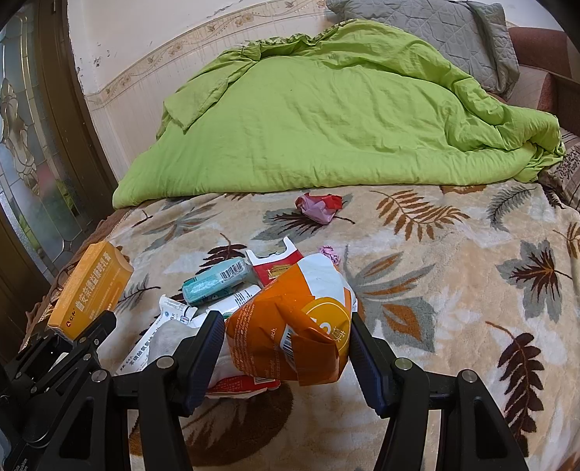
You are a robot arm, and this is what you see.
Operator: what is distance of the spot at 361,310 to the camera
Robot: 8.5 inches
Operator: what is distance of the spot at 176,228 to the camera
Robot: 17.0 inches
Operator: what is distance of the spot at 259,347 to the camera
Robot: 3.8 inches
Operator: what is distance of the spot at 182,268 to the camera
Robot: 12.1 inches
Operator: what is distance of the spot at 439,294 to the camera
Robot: 7.8 inches
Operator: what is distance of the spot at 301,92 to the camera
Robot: 19.5 inches
